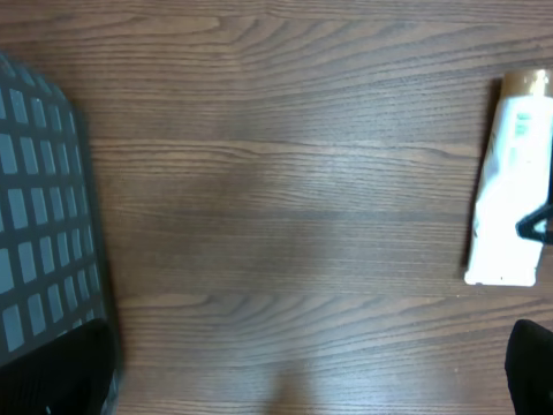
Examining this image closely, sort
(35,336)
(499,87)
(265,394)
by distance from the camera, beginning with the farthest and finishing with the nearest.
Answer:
(265,394), (499,87), (35,336)

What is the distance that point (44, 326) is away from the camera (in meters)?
0.273

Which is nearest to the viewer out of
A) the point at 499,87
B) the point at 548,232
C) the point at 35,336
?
the point at 35,336

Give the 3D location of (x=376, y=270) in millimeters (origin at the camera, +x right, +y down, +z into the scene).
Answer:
(106, 67, 391)

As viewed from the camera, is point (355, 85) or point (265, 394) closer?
point (355, 85)

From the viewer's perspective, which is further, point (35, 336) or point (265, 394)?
point (265, 394)

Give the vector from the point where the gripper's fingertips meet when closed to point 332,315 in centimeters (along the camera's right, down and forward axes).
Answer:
(5.4, 8.2, 30.4)

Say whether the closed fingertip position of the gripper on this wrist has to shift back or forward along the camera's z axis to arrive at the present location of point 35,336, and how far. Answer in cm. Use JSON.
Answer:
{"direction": "forward", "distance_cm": 16.8}

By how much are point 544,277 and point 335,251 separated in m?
0.227

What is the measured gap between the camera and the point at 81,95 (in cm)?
39.9

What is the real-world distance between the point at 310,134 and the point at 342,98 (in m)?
0.049

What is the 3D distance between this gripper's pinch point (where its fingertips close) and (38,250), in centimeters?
25.6

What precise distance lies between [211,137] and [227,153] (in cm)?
2.3

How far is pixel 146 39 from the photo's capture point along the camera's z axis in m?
0.389

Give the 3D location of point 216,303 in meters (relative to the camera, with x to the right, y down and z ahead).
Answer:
(-0.064, 0.103, 0.407)

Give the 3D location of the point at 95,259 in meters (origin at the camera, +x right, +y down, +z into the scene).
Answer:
(-0.173, 0.050, 0.372)

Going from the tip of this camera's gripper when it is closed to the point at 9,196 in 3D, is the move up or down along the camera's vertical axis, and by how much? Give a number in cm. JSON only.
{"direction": "up", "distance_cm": 4.1}

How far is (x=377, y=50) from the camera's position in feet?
1.221

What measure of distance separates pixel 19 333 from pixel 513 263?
40.9 centimetres

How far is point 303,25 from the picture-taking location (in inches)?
14.80

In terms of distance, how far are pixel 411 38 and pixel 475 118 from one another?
0.341 feet

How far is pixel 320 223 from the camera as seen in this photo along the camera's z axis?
1.284 feet

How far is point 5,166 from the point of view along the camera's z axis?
0.846 ft

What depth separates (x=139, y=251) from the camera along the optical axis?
0.408 m

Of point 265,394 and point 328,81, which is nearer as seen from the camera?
point 328,81

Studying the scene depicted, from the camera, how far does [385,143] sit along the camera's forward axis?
0.379 m

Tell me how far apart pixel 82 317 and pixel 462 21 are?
0.453 metres
